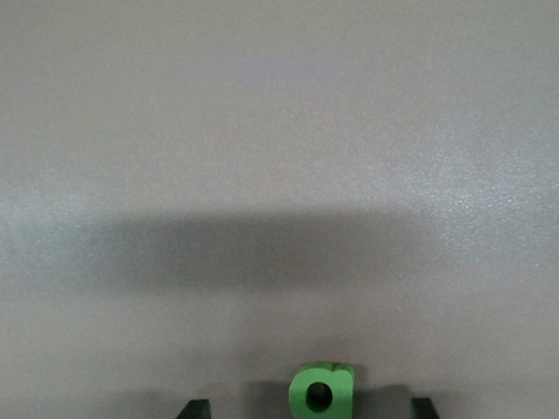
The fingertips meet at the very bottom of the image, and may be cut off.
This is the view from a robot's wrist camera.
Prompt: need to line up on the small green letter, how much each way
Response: Right: 0.004 meters, up: 0.007 meters

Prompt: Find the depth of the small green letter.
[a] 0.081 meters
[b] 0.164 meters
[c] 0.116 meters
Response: b

